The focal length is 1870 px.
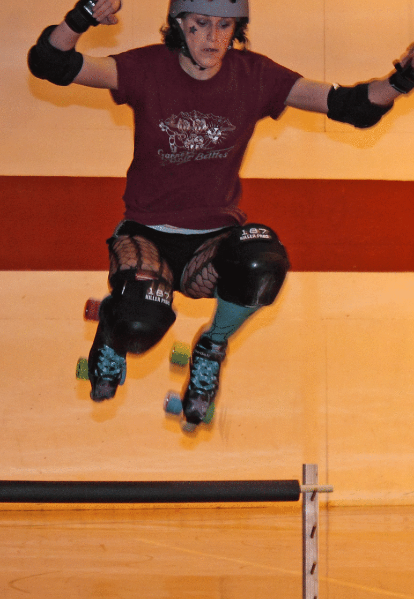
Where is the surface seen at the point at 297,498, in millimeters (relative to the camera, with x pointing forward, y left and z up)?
(6655, -321, -708)

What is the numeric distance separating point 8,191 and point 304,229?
2.19 m

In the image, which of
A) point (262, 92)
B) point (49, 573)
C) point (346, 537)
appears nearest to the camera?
point (262, 92)

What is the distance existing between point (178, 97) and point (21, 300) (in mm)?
7133

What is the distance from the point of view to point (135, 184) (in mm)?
6707

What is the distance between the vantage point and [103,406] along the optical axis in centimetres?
1354

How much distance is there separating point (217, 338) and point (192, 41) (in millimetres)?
1142

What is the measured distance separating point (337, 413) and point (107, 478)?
1.79 meters

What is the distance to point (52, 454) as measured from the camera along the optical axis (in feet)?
44.0

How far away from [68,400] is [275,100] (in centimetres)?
705

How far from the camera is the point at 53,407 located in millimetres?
13451

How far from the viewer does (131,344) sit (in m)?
6.17

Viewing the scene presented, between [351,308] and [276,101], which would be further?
[351,308]

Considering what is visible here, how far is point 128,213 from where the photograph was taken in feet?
22.1

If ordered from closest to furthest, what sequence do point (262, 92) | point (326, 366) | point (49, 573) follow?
point (262, 92) < point (49, 573) < point (326, 366)

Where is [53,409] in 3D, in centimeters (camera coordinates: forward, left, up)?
(1345, 110, -79)

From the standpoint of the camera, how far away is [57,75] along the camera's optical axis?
6107mm

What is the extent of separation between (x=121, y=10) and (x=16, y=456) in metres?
3.34

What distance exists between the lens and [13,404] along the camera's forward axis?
1340 cm

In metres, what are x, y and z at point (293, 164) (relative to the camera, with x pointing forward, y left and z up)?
(13.90, -0.64, 1.00)

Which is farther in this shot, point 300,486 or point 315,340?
point 315,340

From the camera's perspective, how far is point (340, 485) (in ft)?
45.0
